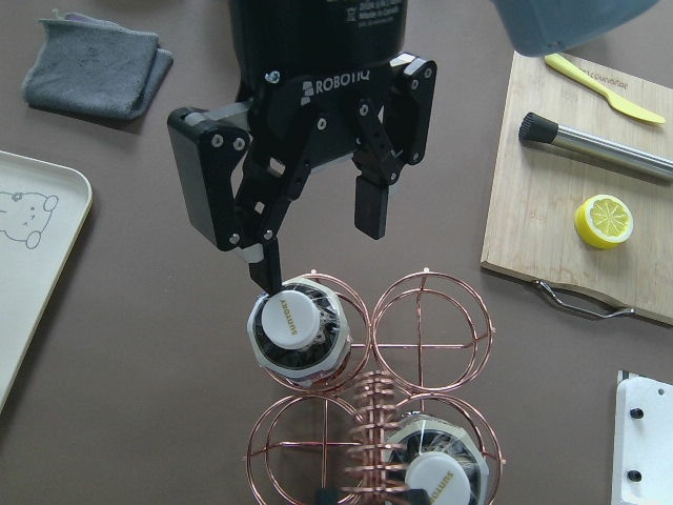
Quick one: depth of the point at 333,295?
15 inches.
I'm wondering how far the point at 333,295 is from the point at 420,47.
16 inches.
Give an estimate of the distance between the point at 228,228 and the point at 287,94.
3 inches.
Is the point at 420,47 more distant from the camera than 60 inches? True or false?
False.
